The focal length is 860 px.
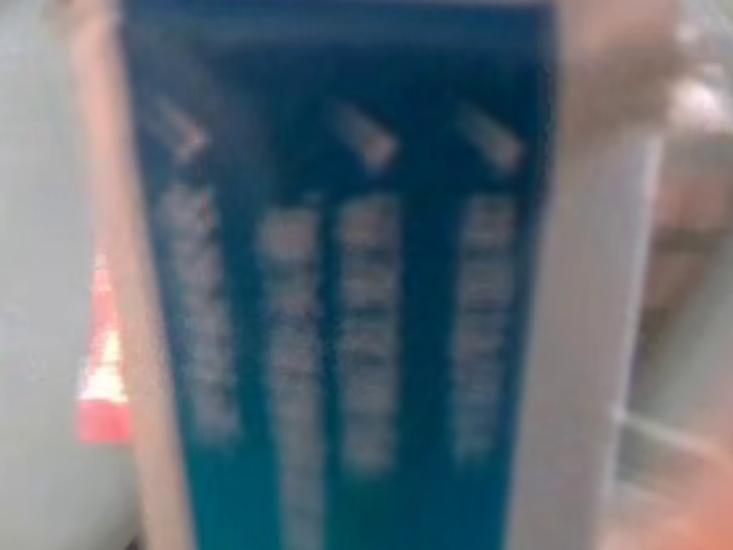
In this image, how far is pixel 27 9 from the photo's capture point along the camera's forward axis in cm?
40.6

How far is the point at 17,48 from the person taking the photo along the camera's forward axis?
15.76 inches

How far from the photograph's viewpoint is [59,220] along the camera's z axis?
391 millimetres

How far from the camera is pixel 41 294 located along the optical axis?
38.3 cm

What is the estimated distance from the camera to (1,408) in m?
0.369

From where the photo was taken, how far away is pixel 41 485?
1.211 feet

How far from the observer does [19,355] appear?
37.5 centimetres
